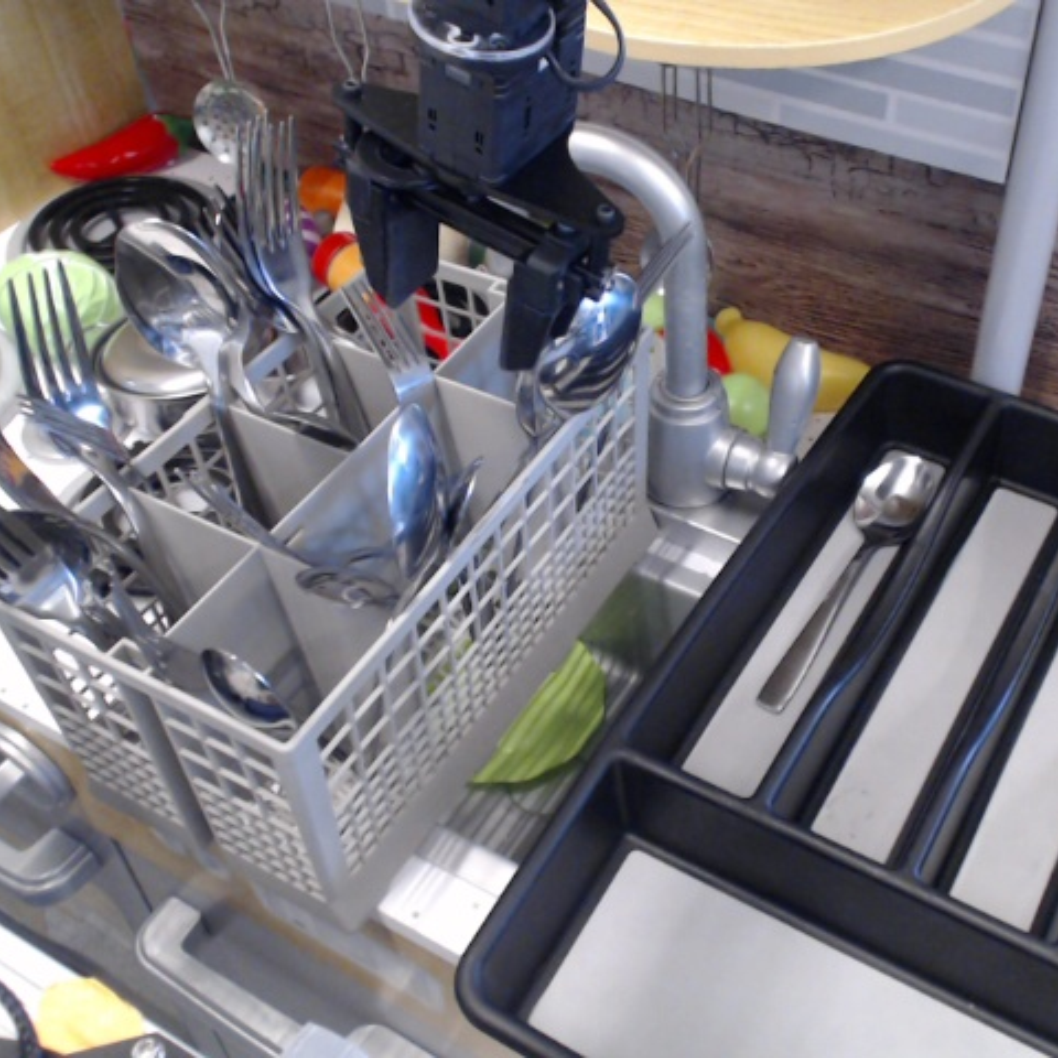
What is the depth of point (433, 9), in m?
0.363
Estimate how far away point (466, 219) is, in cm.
41.8
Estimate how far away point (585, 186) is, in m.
0.404
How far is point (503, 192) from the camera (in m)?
0.395
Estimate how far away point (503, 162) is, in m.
0.392
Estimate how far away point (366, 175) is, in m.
0.414
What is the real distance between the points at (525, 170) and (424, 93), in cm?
3.7
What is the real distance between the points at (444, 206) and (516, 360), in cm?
5.3
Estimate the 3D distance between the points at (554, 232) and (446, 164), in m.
0.037
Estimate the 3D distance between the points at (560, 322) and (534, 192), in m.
0.058
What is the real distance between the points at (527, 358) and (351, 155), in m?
0.082
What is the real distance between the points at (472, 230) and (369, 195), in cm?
3.4
